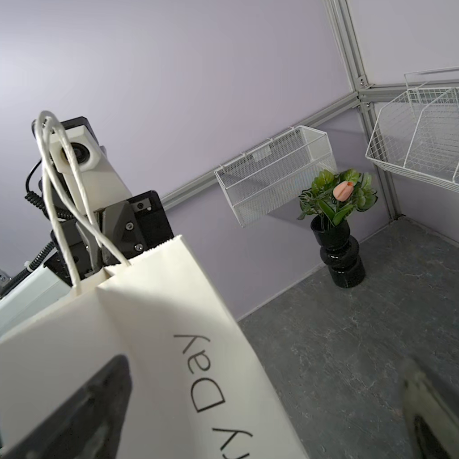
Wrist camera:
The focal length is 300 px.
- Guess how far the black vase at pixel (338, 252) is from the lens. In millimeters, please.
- Approx. 758 mm
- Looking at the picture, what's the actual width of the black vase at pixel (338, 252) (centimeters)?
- Approx. 10.1 cm
